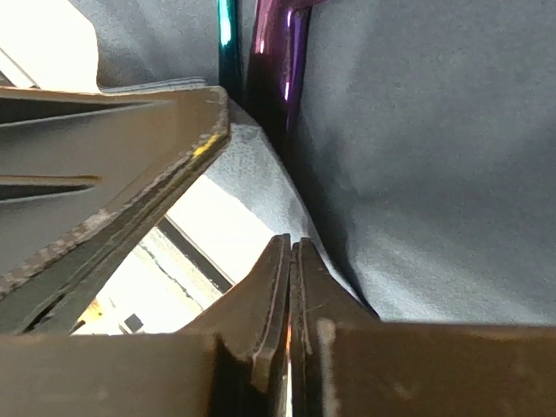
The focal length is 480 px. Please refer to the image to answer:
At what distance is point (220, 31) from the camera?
12.7cm

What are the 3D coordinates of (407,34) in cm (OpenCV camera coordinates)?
(2.5, -3.4, 9.1)

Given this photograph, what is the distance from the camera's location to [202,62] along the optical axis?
151 mm

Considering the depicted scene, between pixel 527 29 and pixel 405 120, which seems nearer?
pixel 527 29

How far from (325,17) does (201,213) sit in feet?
0.539

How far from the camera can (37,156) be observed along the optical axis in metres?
0.114

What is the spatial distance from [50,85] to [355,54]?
0.281m

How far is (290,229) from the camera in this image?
0.574 ft

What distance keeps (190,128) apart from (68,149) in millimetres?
30

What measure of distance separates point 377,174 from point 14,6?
9.99 inches

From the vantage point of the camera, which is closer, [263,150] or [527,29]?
[527,29]

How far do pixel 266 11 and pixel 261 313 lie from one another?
69 mm

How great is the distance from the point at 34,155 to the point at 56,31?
15.9 cm

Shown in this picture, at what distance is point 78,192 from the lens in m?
0.109

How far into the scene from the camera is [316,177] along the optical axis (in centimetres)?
14.7

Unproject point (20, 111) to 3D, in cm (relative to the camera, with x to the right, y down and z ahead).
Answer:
(-6.3, -2.4, 11.7)

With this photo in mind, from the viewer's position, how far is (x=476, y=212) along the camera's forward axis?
10.8 cm

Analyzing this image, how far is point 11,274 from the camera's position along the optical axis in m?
0.097

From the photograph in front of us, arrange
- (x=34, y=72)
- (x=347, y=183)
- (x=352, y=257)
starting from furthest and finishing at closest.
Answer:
(x=34, y=72)
(x=352, y=257)
(x=347, y=183)

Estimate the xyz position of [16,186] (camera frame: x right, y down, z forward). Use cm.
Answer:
(-5.9, -0.5, 10.7)

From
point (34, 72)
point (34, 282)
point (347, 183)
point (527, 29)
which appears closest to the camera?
point (527, 29)

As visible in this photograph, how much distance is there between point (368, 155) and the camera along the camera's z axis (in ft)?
0.401

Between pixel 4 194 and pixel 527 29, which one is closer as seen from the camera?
pixel 527 29
